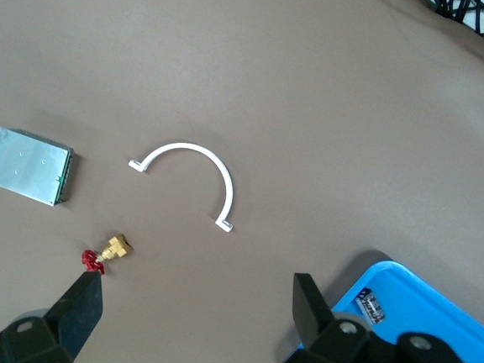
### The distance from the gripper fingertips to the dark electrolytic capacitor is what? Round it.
Looks like 17 inches.

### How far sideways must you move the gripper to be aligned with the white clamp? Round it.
Close to 5 inches left.

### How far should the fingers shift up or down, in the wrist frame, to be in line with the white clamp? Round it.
Just 1 inch up.

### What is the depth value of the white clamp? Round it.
Roughly 21 inches from the viewpoint.

